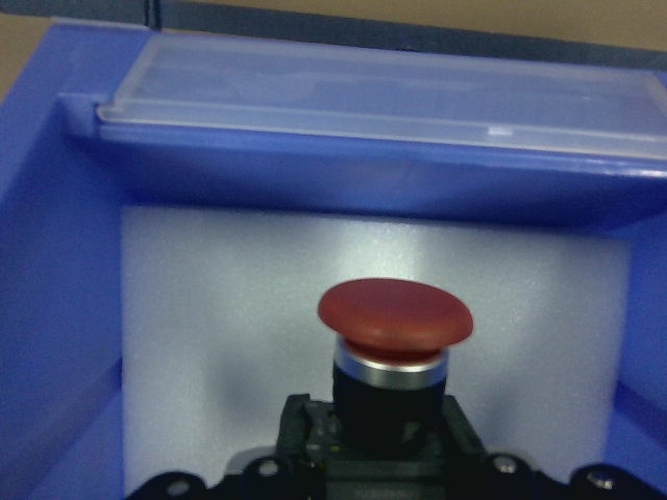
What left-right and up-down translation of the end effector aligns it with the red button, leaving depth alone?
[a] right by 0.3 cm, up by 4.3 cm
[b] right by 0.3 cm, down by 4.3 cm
[a] right by 0.3 cm, up by 4.3 cm
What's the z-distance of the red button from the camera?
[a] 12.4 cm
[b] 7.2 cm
[a] 12.4 cm
